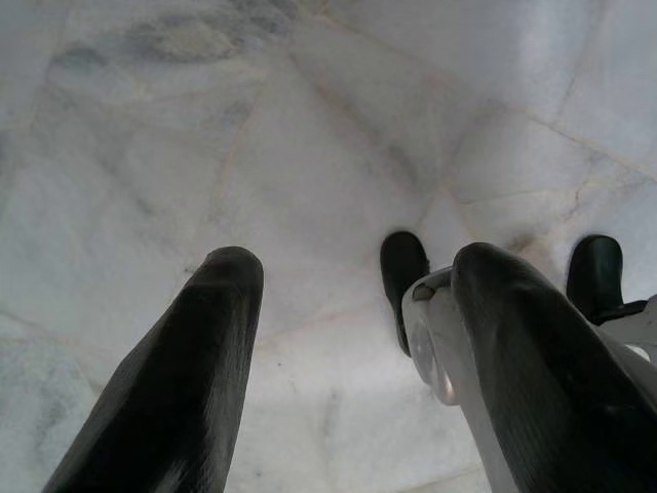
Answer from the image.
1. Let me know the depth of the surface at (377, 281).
636 mm.
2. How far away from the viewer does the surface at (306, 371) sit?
654 mm.
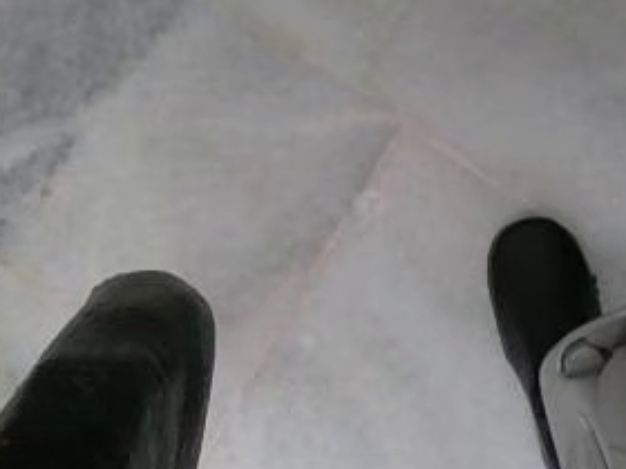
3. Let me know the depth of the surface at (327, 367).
664 mm.
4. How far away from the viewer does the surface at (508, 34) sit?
629 mm.
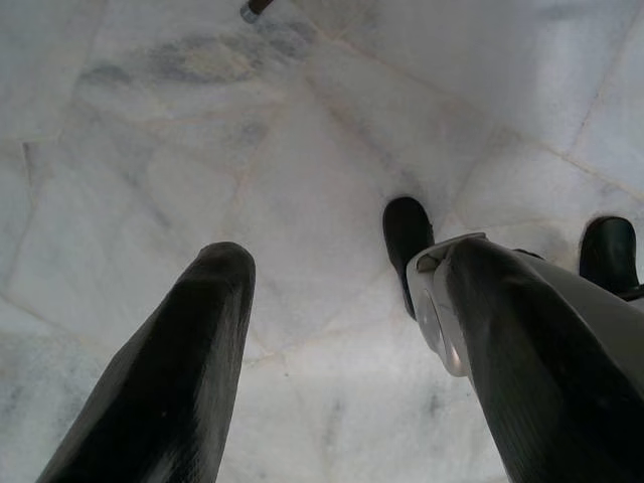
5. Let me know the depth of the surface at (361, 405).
663 mm.
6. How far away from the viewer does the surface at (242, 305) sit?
87 mm.
